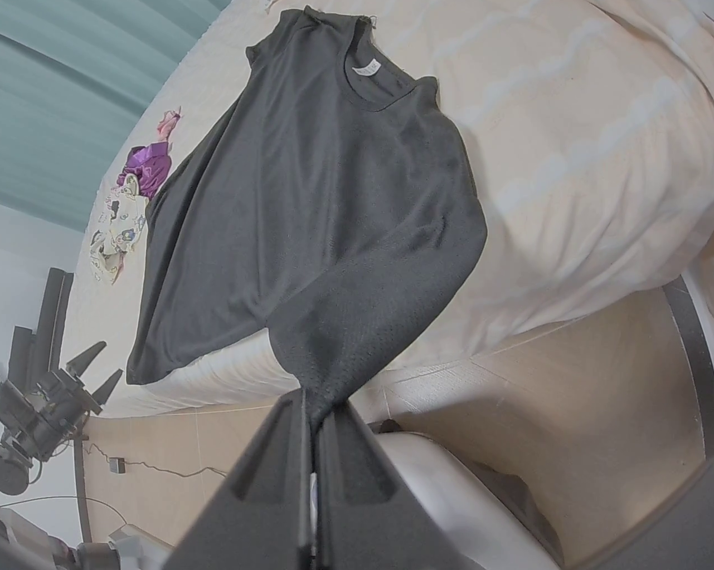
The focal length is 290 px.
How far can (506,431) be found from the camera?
19.88 inches

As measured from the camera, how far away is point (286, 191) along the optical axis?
0.935 feet

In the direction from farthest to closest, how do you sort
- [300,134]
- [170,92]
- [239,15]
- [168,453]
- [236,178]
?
[168,453] > [170,92] > [239,15] > [236,178] > [300,134]

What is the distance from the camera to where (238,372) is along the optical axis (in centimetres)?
32.2

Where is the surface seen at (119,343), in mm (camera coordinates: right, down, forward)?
(-517, 149, 509)

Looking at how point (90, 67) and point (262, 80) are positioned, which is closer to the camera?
point (262, 80)

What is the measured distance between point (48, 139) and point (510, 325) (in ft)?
8.48

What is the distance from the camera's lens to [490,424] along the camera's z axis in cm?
52.5

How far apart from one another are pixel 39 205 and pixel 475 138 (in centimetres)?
312.6

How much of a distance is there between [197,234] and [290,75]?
26.5 centimetres

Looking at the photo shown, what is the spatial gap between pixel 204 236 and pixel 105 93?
1845mm

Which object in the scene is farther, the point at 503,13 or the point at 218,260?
the point at 218,260

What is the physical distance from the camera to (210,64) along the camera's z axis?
1.999 feet

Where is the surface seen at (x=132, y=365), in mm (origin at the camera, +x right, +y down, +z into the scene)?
(-384, 157, 409)

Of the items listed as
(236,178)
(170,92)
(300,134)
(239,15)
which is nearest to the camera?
(300,134)

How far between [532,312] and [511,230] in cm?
12.3

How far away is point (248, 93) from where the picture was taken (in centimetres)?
38.5

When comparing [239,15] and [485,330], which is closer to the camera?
[485,330]

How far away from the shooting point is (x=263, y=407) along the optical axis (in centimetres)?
84.3

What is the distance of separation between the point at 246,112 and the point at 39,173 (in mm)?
2456

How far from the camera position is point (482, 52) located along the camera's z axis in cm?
19.3

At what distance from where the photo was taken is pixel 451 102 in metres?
0.21

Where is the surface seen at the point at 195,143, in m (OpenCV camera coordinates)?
(-0.334, -0.294, 0.495)
